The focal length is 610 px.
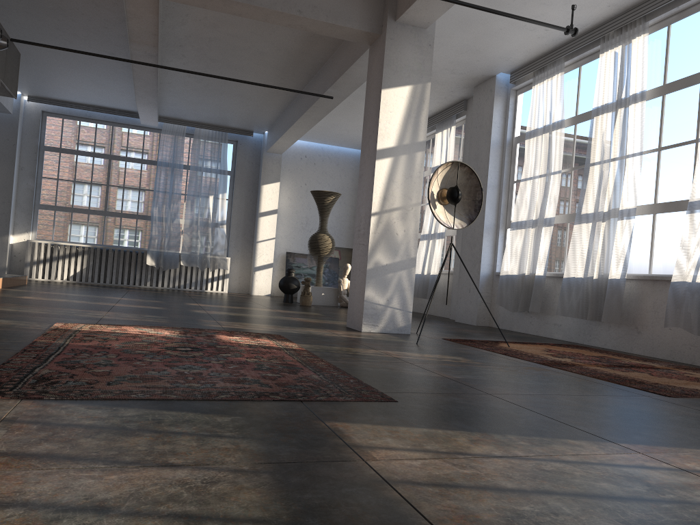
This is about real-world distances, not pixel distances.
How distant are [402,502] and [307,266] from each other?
1397cm

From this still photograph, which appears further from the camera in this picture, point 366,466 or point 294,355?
point 294,355

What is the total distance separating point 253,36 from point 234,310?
13.1 ft

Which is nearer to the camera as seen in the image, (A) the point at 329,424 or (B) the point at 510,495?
(B) the point at 510,495

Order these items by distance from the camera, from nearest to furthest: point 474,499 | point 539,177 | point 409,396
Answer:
1. point 474,499
2. point 409,396
3. point 539,177

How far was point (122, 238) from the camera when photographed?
1403cm

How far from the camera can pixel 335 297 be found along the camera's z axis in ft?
40.2

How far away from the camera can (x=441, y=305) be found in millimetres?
11480

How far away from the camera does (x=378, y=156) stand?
22.0 ft

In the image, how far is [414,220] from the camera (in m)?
6.86

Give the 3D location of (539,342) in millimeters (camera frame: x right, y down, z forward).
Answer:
(1953, 794, 7238)

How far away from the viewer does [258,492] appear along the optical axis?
155 centimetres

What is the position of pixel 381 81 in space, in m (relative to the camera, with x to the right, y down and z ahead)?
(0.06, -2.17, 6.74)

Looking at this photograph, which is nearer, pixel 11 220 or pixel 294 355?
pixel 294 355

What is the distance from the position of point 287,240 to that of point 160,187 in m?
3.26

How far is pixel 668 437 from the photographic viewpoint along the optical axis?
258 cm

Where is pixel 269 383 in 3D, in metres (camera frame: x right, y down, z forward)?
(-0.53, 0.54, 3.05)

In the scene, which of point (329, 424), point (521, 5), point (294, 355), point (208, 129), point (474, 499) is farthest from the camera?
point (208, 129)

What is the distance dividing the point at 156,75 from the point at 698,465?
9.37m

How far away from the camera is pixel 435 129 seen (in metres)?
12.4

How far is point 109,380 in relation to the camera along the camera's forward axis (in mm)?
2800

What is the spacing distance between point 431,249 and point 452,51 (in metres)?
3.92

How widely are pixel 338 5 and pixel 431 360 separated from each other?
14.0ft
